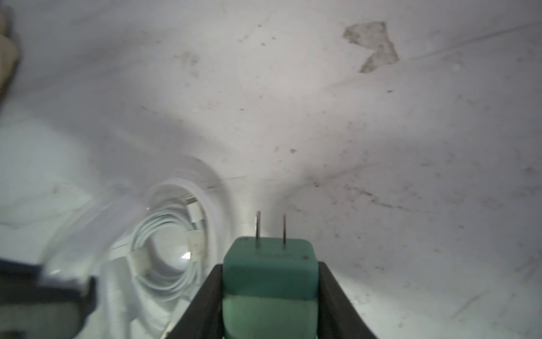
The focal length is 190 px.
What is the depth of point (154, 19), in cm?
14.9
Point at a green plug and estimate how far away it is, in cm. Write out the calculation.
Location: (270, 269)
Opposite edges: (222, 275), (318, 275)
Apparent size = 318 - 222 = 96 px
Real size ≈ 4.0 cm
Distance from the camera = focal length · real size / apparent size = 190 · 4.0 / 96 = 7.9 cm
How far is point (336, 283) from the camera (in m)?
0.078
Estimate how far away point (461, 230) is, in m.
0.101
